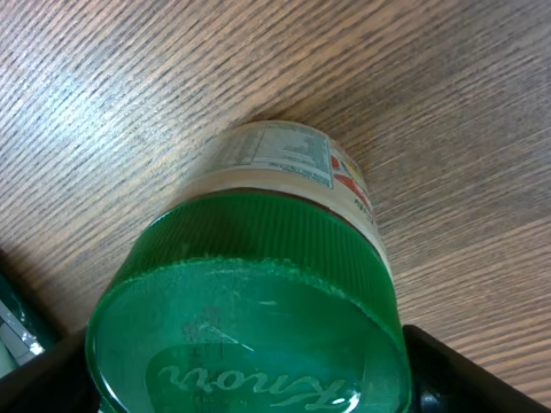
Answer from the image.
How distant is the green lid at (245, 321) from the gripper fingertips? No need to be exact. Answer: roughly 3 cm
